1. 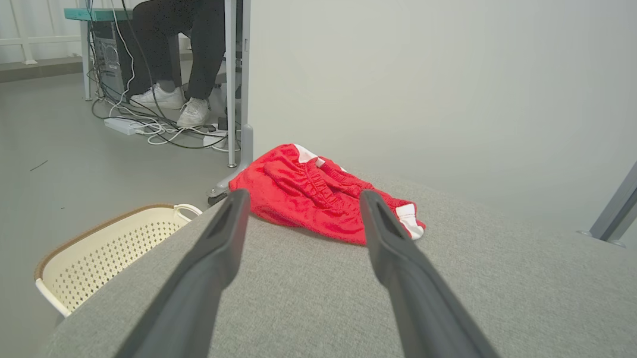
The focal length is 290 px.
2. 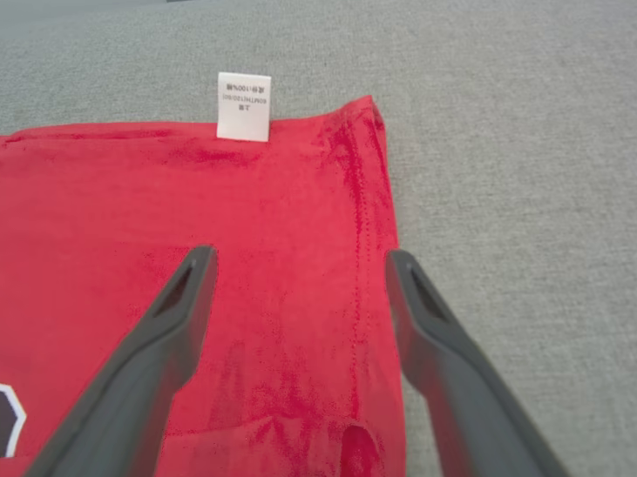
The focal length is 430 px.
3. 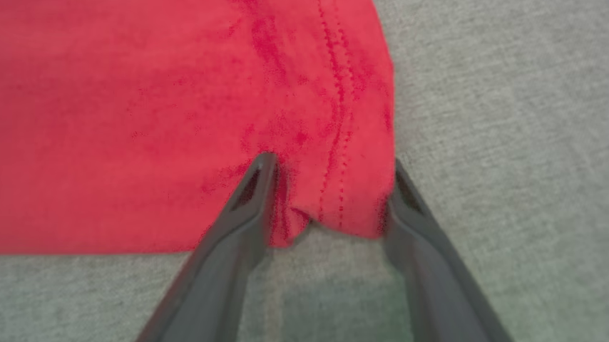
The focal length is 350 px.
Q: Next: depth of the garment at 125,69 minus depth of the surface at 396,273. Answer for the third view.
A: Roughly 2.4cm.
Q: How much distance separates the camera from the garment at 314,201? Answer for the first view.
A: Close to 37.6cm.
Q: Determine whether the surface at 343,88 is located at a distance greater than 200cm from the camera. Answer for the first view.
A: no
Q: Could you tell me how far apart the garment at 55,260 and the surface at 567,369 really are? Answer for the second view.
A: 21.1cm
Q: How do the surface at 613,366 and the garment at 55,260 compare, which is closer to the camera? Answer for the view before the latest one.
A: The surface at 613,366 is the nearer one.
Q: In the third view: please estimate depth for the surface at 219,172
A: The surface at 219,172 sits about 10.4cm away.
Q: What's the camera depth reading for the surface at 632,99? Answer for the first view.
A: Somewhere near 53.6cm.
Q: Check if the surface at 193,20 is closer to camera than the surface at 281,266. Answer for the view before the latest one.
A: no
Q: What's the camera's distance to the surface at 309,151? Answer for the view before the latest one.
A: That's 20.6cm.
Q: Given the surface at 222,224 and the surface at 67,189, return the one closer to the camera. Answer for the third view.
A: Going with the surface at 222,224.
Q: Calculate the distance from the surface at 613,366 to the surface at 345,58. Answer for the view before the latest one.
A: roughly 20.4cm
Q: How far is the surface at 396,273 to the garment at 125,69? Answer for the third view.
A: roughly 10.3cm
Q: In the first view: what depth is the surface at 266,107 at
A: It's 93.4cm away.
